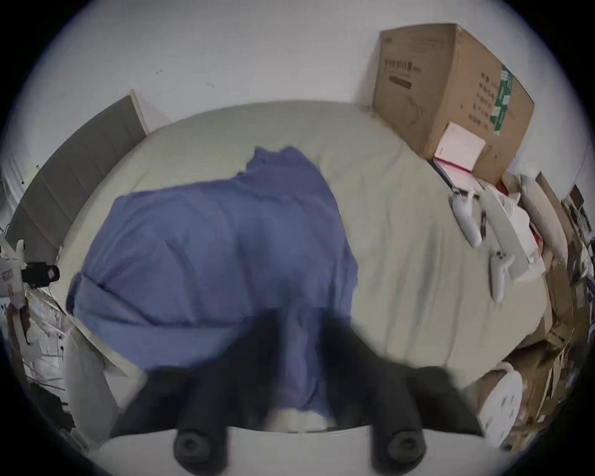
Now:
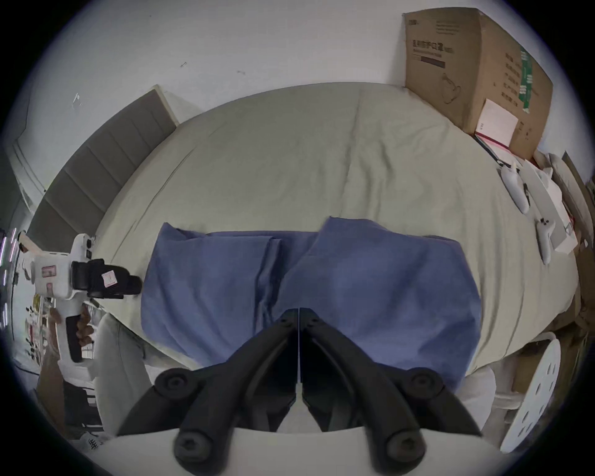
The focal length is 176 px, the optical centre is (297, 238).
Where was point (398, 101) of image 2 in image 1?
[355, 122]
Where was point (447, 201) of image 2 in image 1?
[367, 240]
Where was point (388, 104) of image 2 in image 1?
[342, 126]
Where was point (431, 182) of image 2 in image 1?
[355, 219]
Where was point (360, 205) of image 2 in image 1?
hidden
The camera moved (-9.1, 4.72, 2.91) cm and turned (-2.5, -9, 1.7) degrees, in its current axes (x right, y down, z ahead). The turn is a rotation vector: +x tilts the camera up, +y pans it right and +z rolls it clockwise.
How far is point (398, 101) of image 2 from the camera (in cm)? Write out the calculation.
Same point in image 1: (355, 122)
Lens distortion: too large to triangulate
Depth by eye ~ 45.7 cm
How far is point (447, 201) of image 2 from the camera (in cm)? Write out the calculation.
Same point in image 1: (367, 240)
Lens distortion: too large to triangulate
Depth by eye ~ 21.4 cm
